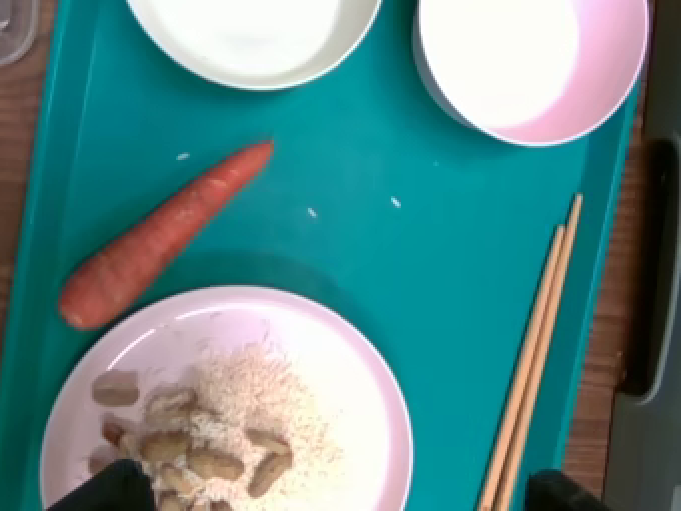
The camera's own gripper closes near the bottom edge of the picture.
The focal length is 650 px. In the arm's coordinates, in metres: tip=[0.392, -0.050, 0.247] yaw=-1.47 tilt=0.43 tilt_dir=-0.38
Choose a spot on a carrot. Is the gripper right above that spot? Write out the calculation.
Carrot: at (118, 274)
Spot straight below the gripper: (238, 298)
Error right in the picture ≈ -0.055 m
Error up in the picture ≈ 0.013 m
Picture right, in the arm's axes = (cos(yaw), sin(yaw)) = (cos(-1.47), sin(-1.47)) = (0.101, -0.995)
Picture up, in the arm's axes = (-sin(yaw), cos(yaw)) = (0.995, 0.101)
Move = error right * picture right + error up * picture up = -0.055 * (0.101, -0.995) + 0.013 * (0.995, 0.101) = (0.007, 0.056) m
Target = tip + move = (0.392, -0.050) + (0.007, 0.056) = (0.399, 0.006) m
Distance to move = sqrt(0.007^2 + 0.056^2) = 0.056 m
Lined up (within 0.02 m)? 0.056 >= 0.02, so no
